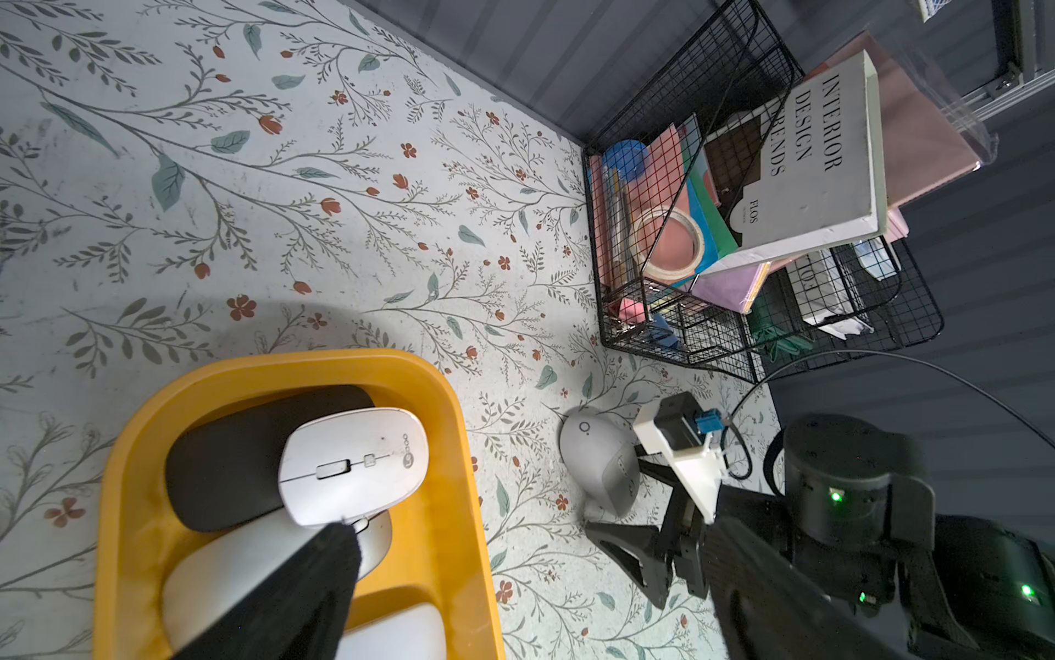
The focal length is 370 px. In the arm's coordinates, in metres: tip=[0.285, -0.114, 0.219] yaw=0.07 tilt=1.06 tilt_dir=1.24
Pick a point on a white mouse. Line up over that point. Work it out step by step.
White mouse: at (353, 466)
Going straight down, the gripper lands at: (352, 532)
Offset right in the image: about -0.018 m
Offset up in the image: about 0.032 m
Image right, in the arm's axes = (cos(yaw), sin(yaw)) = (cos(0.07), sin(0.07)) = (0.998, 0.070)
Image up, in the arm's axes = (-sin(yaw), cos(yaw)) = (-0.070, 0.998)
Move = offset right * image right + offset up * image up = -0.018 * (0.998, 0.070) + 0.032 * (-0.070, 0.998) = (-0.020, 0.031) m
New position = tip + move = (0.285, -0.114) + (-0.020, 0.031) = (0.265, -0.083) m
Length of the move = sqrt((-0.020)^2 + 0.031^2) = 0.037 m
Already lined up (within 0.02 m)? 0.037 >= 0.02, so no
